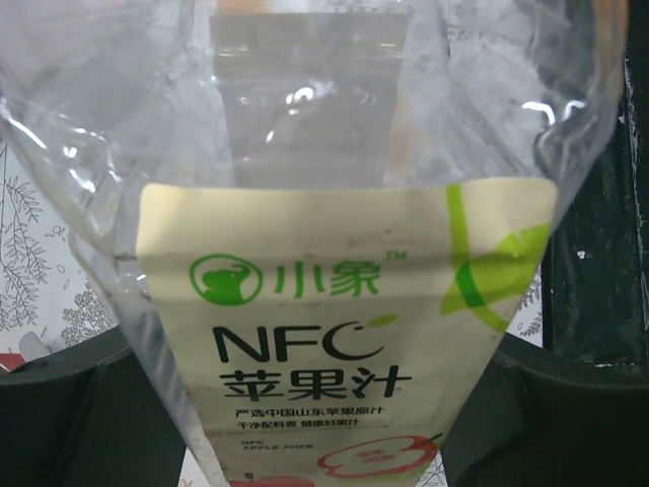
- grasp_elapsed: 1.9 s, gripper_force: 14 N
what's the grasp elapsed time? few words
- 1.9 s
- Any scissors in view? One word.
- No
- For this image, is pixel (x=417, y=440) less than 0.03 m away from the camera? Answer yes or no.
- no
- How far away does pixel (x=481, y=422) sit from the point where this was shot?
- approx. 0.09 m
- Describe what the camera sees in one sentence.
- A clear plastic bottle with a cream NFC apple juice label is close to the camera between two black gripper fingers, over a white surface with a grey plant print.
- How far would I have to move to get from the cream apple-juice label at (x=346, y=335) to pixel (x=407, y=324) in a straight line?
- approx. 0.01 m
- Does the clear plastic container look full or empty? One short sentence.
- It looks empty.
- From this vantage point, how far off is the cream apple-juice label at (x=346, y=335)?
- approx. 0.07 m
